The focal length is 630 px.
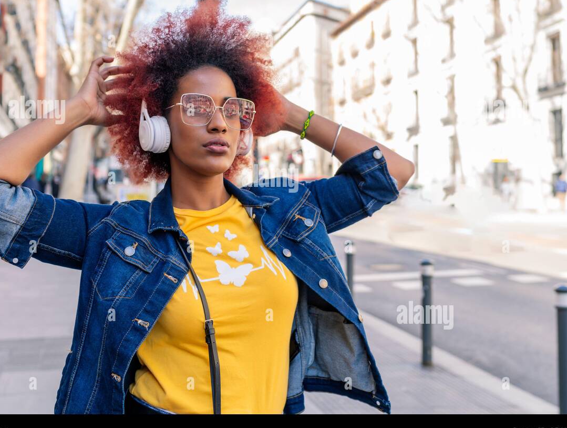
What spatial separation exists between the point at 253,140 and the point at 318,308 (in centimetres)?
58

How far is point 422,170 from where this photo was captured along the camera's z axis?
36.0m

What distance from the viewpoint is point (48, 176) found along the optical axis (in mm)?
32899

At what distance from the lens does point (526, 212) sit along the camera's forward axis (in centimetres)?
2533

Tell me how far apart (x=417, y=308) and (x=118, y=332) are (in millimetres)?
6496

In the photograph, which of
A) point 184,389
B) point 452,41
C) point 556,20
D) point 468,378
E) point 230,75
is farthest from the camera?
point 452,41

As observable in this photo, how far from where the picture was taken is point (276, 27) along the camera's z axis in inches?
188

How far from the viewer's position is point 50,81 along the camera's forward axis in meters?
50.2

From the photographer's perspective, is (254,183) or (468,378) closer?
(254,183)

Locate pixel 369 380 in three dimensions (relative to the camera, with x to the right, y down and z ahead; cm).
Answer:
(24, 48, 181)

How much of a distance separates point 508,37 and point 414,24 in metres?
9.48

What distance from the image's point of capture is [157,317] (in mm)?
1518

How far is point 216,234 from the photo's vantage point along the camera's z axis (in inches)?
66.2

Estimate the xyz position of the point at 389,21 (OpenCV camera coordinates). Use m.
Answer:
(6.37, -11.51, 37.58)

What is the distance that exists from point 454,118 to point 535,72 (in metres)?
6.27

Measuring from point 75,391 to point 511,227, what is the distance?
750 inches

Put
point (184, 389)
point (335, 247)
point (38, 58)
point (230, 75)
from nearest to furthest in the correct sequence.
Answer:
point (184, 389), point (230, 75), point (335, 247), point (38, 58)

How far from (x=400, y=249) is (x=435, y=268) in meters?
3.03

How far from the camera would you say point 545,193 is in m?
24.4

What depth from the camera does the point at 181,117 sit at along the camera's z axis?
1.72 meters

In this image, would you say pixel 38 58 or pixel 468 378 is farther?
pixel 38 58

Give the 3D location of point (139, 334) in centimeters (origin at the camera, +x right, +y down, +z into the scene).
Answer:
(-35, 29, 152)
